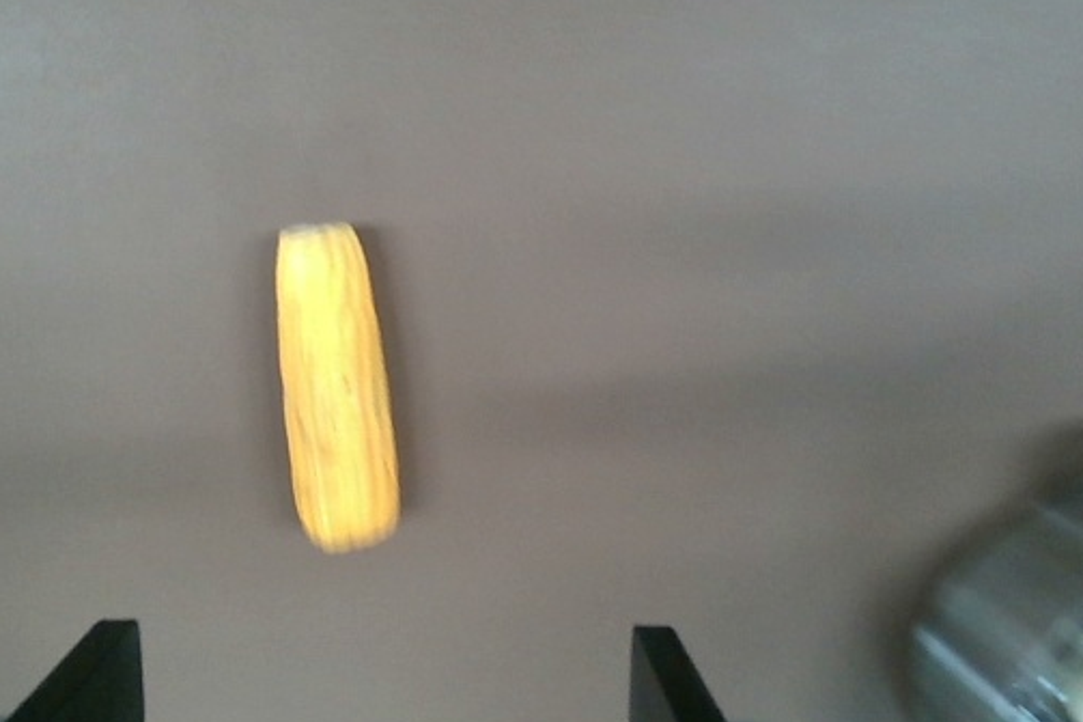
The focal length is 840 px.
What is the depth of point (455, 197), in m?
0.403
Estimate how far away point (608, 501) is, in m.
0.445
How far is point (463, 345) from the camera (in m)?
0.421
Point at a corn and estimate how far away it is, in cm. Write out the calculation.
Pixel: (341, 434)
Edge pixels: (315, 227), (354, 548)
Size in pixels = √((354 - 315)² + (548 - 227)²) = 323 px
Actual size ≈ 15.8 cm
Distance from the camera = focal length × actual size / size in pixels = 840 × 15.8 / 323 = 41.1 cm
